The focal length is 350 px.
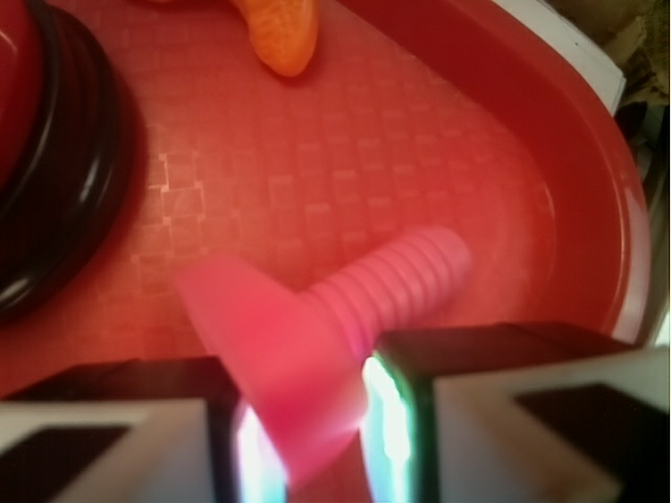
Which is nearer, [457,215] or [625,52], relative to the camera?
[457,215]

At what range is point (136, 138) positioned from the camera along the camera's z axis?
85 millimetres

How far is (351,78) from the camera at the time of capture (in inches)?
3.74

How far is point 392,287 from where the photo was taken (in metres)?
0.082

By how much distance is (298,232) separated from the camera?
3.43 inches

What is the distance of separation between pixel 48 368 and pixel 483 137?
0.418ft

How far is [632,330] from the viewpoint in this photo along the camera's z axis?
77mm

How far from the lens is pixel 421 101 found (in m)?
0.096

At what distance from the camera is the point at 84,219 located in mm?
71

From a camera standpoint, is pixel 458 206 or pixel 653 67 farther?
pixel 653 67

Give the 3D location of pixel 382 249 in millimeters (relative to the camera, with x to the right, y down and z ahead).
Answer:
(16, -2, 87)

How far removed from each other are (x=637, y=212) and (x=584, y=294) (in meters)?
0.026

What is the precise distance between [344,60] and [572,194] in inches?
2.89

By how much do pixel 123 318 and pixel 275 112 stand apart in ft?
0.209

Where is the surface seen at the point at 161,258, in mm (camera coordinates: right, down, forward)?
(-38, 0, 82)

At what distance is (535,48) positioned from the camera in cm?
8.5

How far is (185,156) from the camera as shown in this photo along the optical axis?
0.086 m

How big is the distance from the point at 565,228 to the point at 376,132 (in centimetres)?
5.9

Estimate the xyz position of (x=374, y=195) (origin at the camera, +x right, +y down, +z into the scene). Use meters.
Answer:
(0.015, -0.016, 0.091)

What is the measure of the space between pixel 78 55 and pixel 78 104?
0.012 m

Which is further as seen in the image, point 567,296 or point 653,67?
point 653,67
